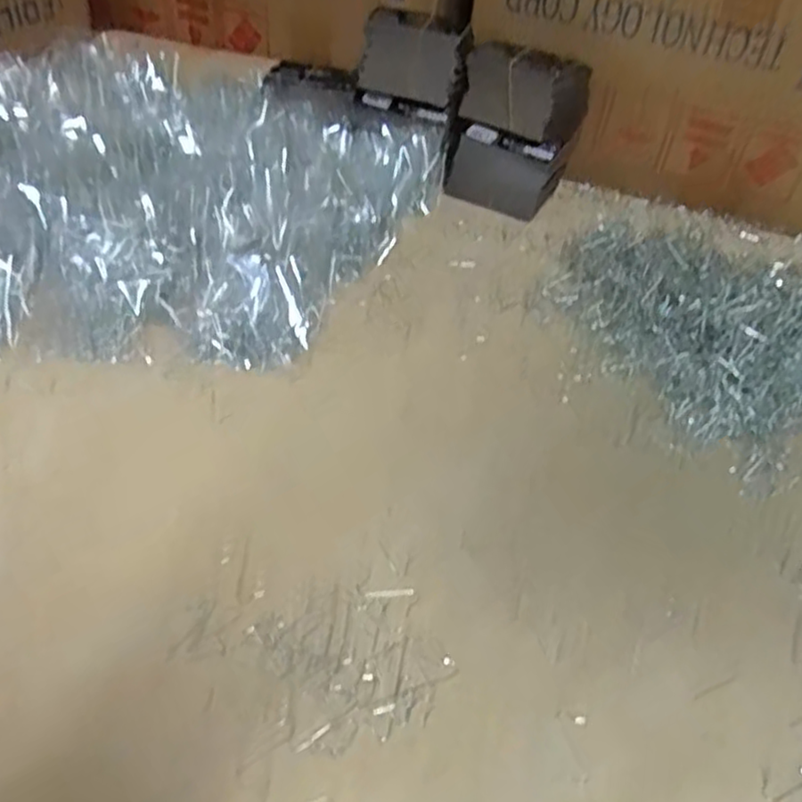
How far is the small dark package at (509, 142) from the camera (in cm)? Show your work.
Edges: (534, 49), (494, 211)
Physical size ≈ 16.9 cm
Size in the image = √((534 − 494)² + (211 − 49)²) = 167 px
Focal length ≈ 720 px
Distance = focal length × physical size / size in the image = 720 × 16.9 / 167 = 72.9 cm
